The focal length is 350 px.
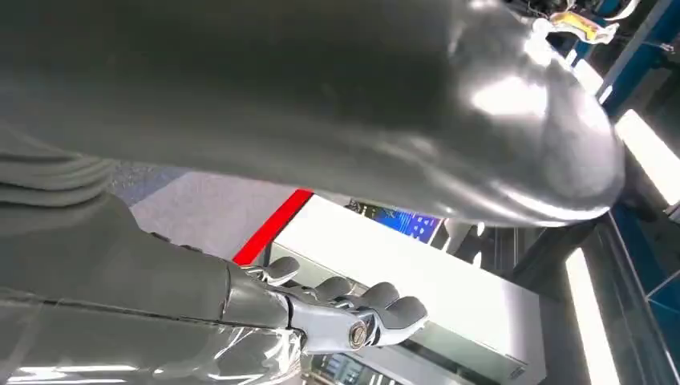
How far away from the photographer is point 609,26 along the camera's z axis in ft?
5.395
